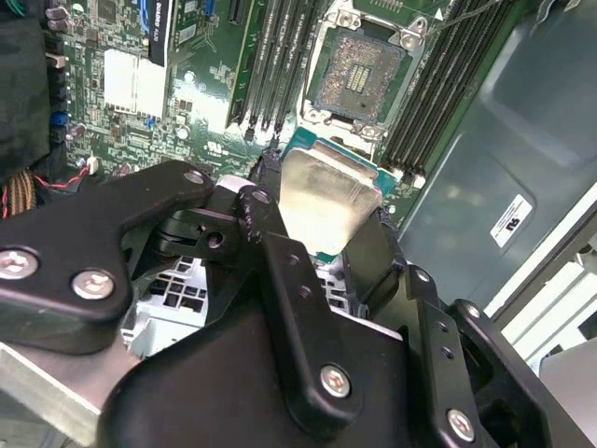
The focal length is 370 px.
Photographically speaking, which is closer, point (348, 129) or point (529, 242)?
point (529, 242)

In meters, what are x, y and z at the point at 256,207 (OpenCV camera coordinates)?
(-0.011, -0.004, 0.104)

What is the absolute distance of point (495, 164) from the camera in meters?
0.242

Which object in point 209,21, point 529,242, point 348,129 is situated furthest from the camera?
point 348,129

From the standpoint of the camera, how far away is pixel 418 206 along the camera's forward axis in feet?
1.086

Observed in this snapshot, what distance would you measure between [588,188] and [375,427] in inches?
6.17

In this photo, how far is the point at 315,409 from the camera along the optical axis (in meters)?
0.057

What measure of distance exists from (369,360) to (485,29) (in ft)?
0.873

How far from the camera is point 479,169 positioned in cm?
25.8

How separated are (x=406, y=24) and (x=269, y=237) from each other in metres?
0.231

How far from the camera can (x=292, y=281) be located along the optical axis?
7.8cm

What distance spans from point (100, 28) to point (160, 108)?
65 mm

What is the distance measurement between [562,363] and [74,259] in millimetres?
376

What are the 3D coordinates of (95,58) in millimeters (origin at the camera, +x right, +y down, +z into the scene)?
(-148, -121, 270)

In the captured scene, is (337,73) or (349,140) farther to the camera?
(349,140)

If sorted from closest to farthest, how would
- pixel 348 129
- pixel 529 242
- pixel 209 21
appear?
pixel 529 242
pixel 209 21
pixel 348 129

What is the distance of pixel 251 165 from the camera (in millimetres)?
318

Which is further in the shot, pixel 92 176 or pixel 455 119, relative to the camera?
pixel 92 176

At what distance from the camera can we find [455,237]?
0.265m

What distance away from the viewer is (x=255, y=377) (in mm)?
63

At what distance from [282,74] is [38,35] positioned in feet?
0.524

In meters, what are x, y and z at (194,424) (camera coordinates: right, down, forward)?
(-0.015, 0.029, 0.052)

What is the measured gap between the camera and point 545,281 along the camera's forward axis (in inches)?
7.41
